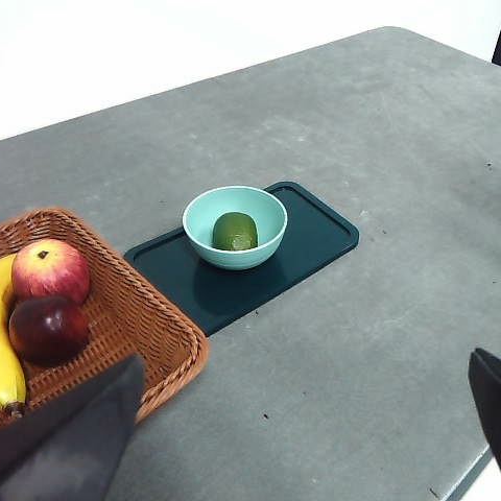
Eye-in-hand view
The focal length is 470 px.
Query: Going by the picture, should the red-orange fruit at (50, 269) be shifted left or right to make it less off-centre?
A: right B: left
Result: A
Query: If someone said the camera shows the red-orange fruit at (50, 269) on the gripper's left, would you disagree or agree?
A: agree B: disagree
Result: A
